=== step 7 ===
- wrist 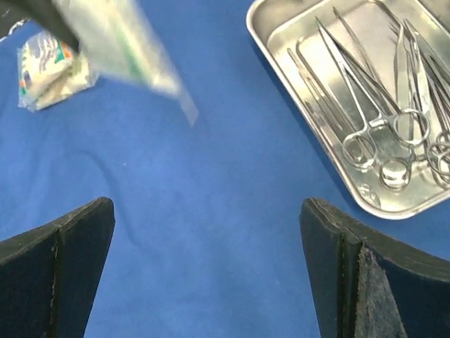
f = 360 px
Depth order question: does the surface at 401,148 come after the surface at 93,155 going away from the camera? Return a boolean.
False
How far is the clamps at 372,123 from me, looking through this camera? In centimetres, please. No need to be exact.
~31 centimetres
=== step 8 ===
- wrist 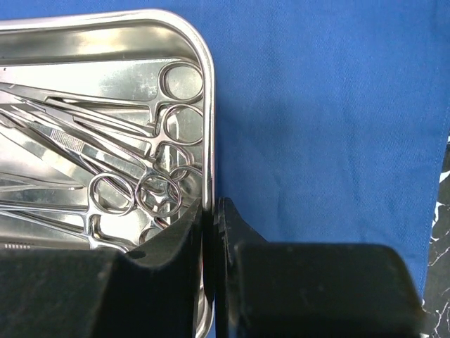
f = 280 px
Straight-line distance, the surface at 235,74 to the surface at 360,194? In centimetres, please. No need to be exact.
~10 centimetres
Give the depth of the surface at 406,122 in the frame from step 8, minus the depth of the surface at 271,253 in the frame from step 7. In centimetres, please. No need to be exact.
-16 centimetres
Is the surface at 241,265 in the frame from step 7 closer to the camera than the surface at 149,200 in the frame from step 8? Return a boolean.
False
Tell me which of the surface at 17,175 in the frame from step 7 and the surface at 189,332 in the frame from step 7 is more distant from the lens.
The surface at 17,175 in the frame from step 7
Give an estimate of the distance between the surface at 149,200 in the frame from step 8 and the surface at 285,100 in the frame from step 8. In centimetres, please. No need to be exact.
~10 centimetres
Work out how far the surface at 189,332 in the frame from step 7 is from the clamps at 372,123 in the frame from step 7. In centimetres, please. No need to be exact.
~24 centimetres
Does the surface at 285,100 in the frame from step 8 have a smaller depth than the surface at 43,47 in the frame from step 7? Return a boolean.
True
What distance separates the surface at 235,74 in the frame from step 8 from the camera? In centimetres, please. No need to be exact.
~16 centimetres
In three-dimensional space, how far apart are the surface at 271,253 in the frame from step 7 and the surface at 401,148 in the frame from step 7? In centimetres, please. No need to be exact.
~14 centimetres
